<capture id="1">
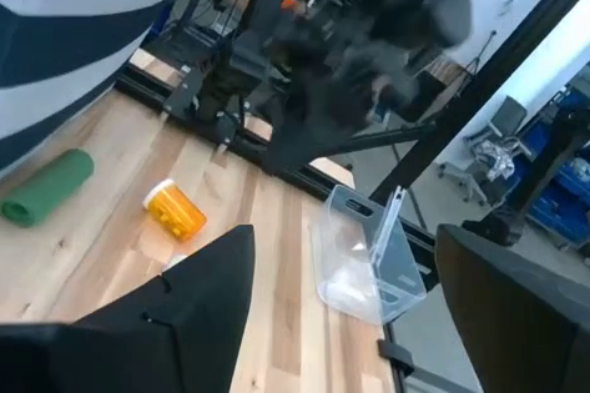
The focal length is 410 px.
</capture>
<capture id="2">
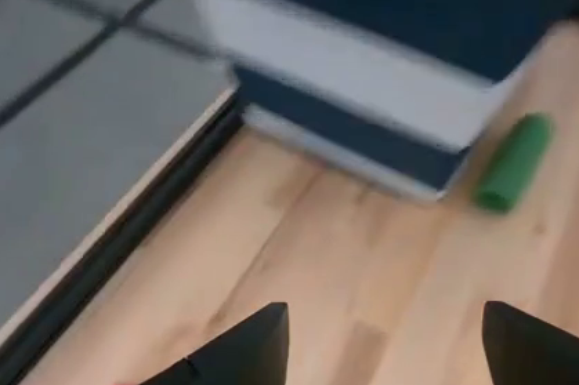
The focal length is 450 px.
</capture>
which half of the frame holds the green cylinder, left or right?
right
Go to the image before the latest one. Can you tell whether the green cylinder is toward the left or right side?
left
